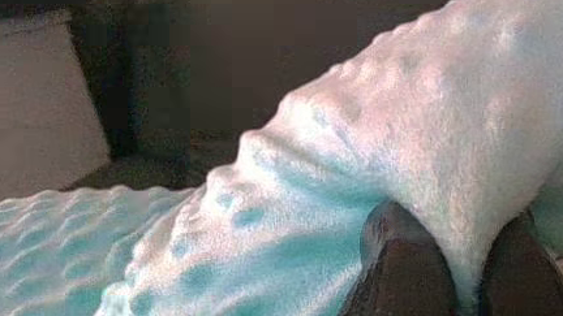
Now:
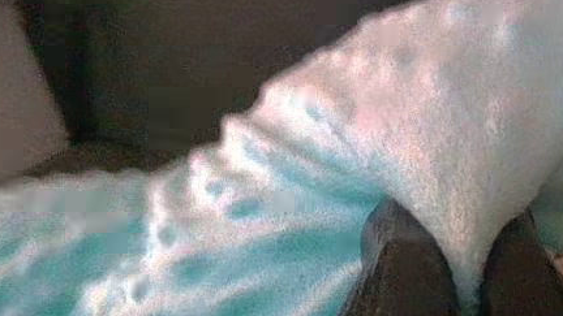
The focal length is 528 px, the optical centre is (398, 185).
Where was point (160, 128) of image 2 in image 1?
[202, 142]
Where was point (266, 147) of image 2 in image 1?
moved
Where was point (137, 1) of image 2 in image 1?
[183, 23]
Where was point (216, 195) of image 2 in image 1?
moved
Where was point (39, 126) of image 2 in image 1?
[84, 141]
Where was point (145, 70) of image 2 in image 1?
[189, 88]
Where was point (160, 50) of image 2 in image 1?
[205, 68]
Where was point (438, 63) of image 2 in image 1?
moved
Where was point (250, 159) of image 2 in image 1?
moved
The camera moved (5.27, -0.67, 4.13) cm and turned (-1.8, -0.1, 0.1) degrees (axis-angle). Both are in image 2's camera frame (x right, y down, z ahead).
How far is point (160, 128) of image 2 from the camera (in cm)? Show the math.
In image 1: (202, 142)
Lens distortion: small
Without the rotation = (202, 142) rotated by (1.8, 0.1, -0.1) degrees = (202, 126)
Disparity in x = 202 - 160 = 42 px
Pixels from centre = 202 - 398 = -196 px
Depth = (focal length · move right - pixels from centre · move ahead) / disparity = (528 · 5.27 - (-196) · 4.13) / 42 = (2782.56 - (-809.48)) / 42 = 3592.04 / 42 = 85.5 cm
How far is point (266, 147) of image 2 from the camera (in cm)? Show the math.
In image 1: it moved, so can't triangulate
Depth by eye ≈ 12.4 cm
